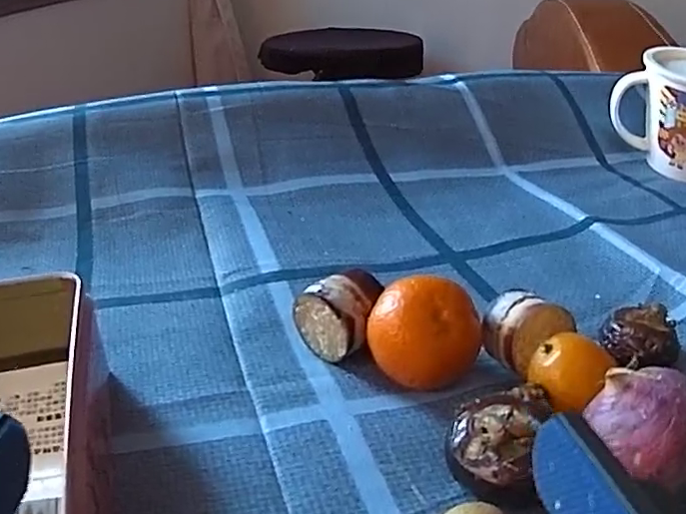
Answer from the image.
From the lens, the smooth round orange @ (426, 318) is about 22.8 centimeters away.
The width of the smooth round orange @ (426, 318) is 4.6 centimeters.
